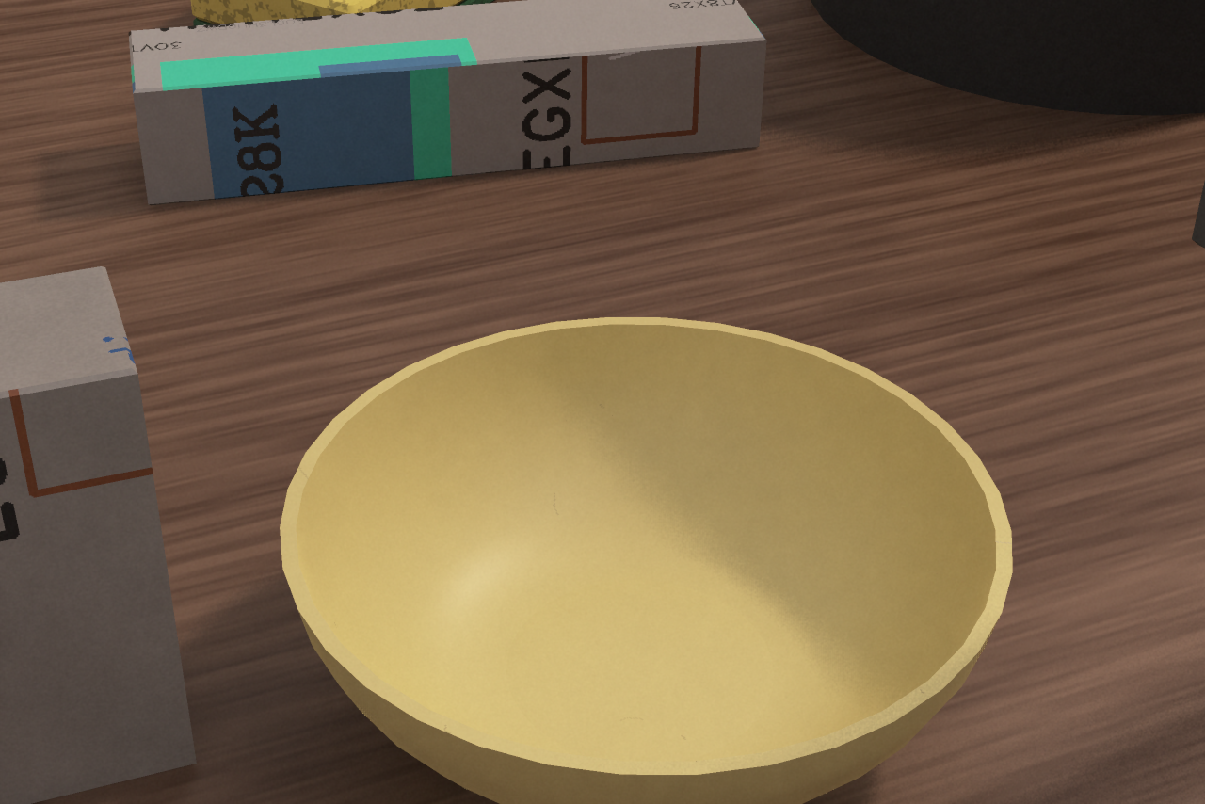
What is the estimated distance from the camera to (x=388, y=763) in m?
0.363

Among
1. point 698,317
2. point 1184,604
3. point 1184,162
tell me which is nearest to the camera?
point 1184,604

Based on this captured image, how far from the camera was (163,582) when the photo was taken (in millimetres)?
335

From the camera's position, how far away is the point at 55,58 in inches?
24.60

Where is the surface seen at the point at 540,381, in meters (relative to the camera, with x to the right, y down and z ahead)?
(-0.014, -0.004, 0.413)

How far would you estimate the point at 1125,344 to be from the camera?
0.491 m

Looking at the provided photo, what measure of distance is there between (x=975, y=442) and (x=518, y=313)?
12.6cm

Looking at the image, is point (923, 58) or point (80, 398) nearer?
point (80, 398)

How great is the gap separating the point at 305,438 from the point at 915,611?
0.517ft

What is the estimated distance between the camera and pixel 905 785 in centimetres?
36.1

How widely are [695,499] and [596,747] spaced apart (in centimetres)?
7.2

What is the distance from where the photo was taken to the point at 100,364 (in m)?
0.310

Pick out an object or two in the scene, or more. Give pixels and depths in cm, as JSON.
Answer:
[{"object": "box", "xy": [440, 93], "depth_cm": 54.4}]

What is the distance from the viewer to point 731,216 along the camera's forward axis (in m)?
0.544

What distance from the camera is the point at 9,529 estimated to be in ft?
1.041

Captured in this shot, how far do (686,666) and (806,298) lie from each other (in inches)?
6.09

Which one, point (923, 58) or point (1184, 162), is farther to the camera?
point (923, 58)

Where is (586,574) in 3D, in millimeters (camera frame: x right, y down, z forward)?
(-4, 37, 404)
